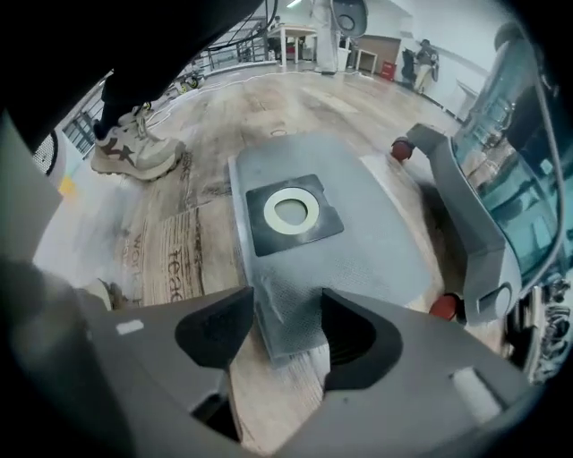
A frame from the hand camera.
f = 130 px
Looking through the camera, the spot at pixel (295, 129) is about 269 mm away.
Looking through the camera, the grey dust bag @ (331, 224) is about 131 mm away.
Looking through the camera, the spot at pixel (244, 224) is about 162 mm away.
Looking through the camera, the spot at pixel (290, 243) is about 149 mm away.
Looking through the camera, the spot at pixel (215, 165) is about 220 mm away.
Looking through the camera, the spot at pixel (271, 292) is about 110 mm away.
